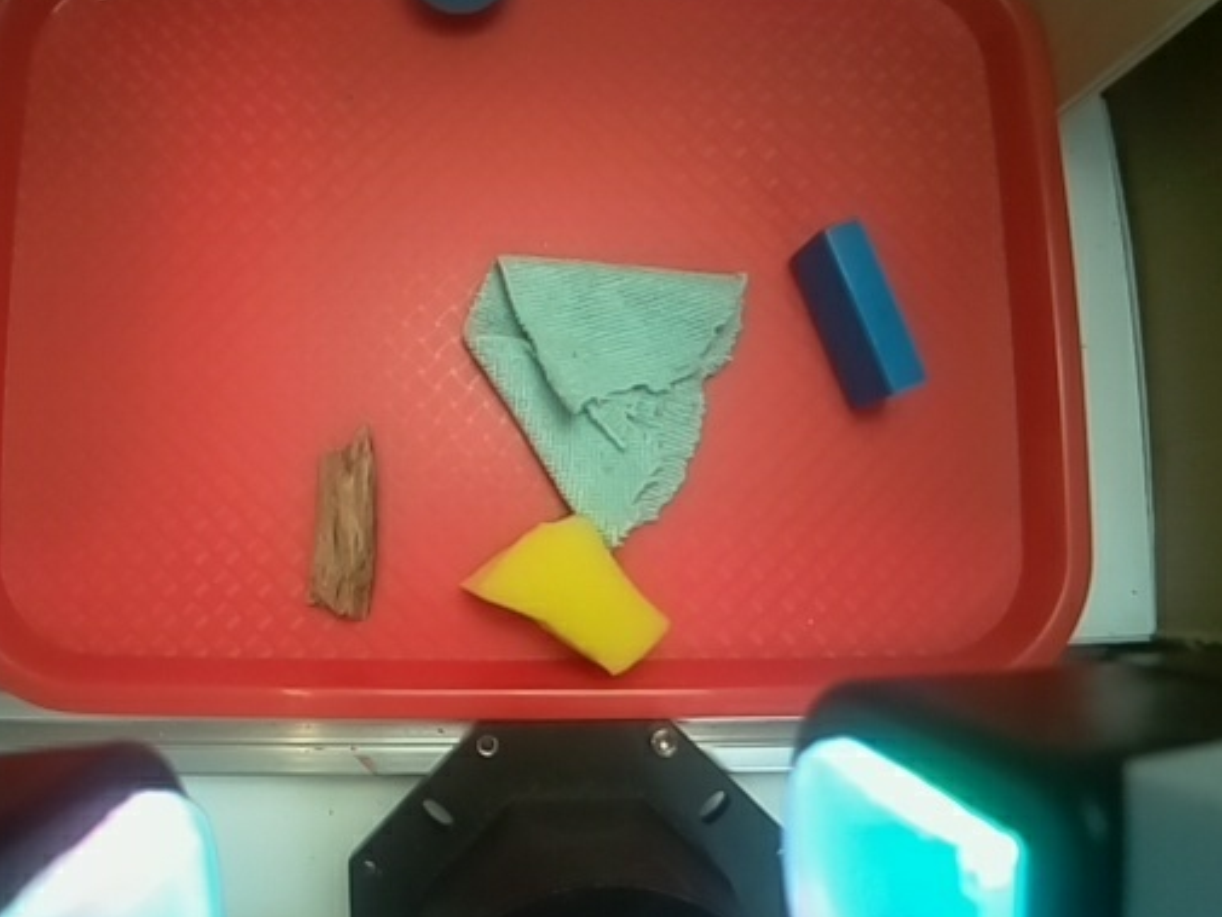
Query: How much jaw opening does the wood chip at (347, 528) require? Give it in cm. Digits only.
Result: 2
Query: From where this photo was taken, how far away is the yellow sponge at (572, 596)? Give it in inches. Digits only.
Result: 10
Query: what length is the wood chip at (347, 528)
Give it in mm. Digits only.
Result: 63
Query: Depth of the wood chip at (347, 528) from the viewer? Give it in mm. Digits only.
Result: 270
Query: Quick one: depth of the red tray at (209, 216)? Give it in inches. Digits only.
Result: 11
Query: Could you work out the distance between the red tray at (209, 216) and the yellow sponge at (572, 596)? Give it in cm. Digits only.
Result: 19
